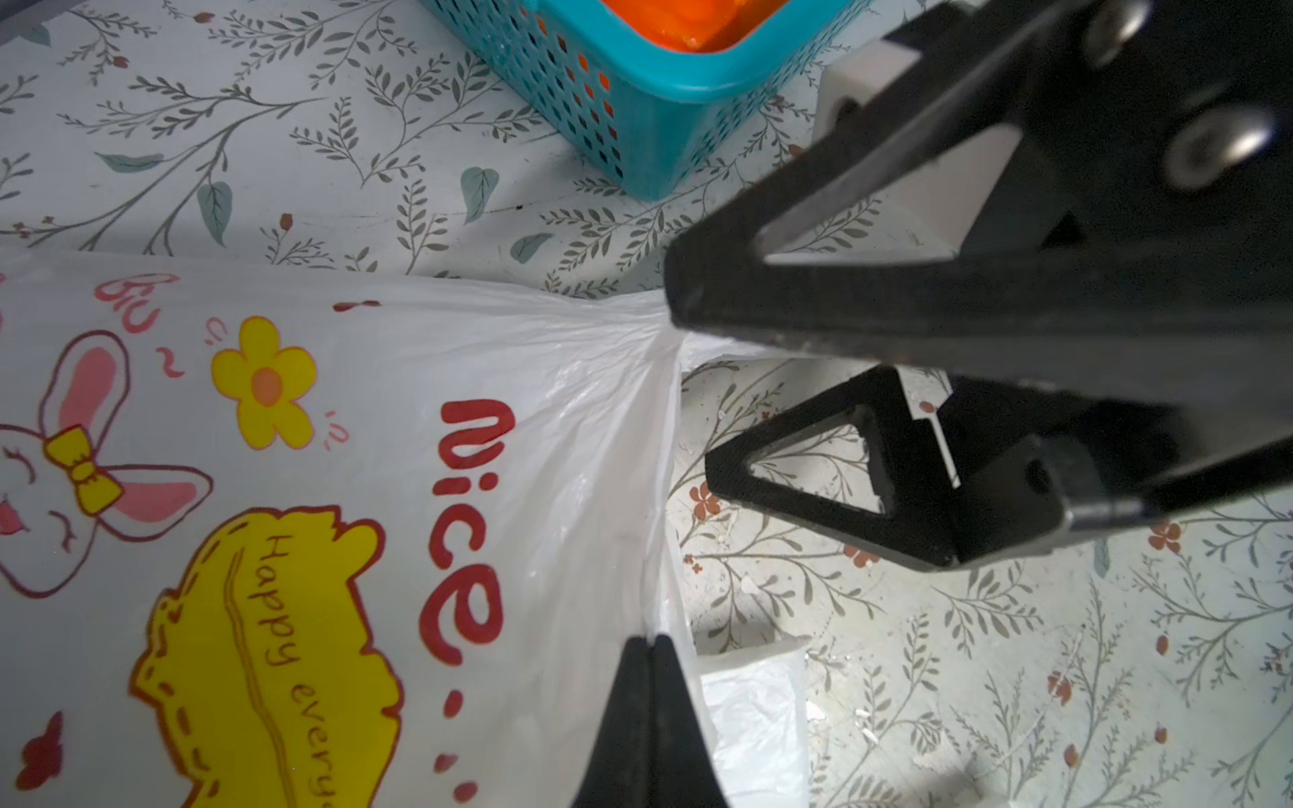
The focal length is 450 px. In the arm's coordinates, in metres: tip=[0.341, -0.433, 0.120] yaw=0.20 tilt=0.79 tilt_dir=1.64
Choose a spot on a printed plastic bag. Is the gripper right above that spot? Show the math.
Printed plastic bag: at (339, 536)
Spot straight below the gripper: (617, 609)
Offset right in the image ≈ -0.106 m
Offset up in the image ≈ 0.028 m
Image right, in the arm's axes = (cos(yaw), sin(yaw)) = (cos(0.20), sin(0.20)) = (0.980, 0.199)
Image up, in the arm's axes = (-sin(yaw), cos(yaw)) = (-0.199, 0.980)
Move = offset right · image right + offset up · image up = -0.106 · (0.980, 0.199) + 0.028 · (-0.199, 0.980) = (-0.109, 0.006) m
Goal = tip + move = (0.341, -0.433) + (-0.109, 0.006) = (0.232, -0.427) m
Distance to move = √((-0.109)² + 0.006²) = 0.109 m
Lined up (within 0.02 m)? 0.109 ≥ 0.02, so no
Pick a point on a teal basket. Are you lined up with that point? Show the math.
Teal basket: at (671, 88)
Spot straight below the gripper: (617, 609)
Offset right in the image ≈ 0.008 m
Offset up in the image ≈ 0.140 m
Image right, in the arm's axes = (cos(yaw), sin(yaw)) = (cos(0.20), sin(0.20)) = (0.980, 0.199)
Image up, in the arm's axes = (-sin(yaw), cos(yaw)) = (-0.199, 0.980)
Move = offset right · image right + offset up · image up = 0.008 · (0.980, 0.199) + 0.140 · (-0.199, 0.980) = (-0.020, 0.139) m
Goal = tip + move = (0.341, -0.433) + (-0.020, 0.139) = (0.321, -0.294) m
Distance to move = √((-0.020)² + 0.139²) = 0.140 m
Lined up (within 0.02 m)? 0.140 ≥ 0.02, so no
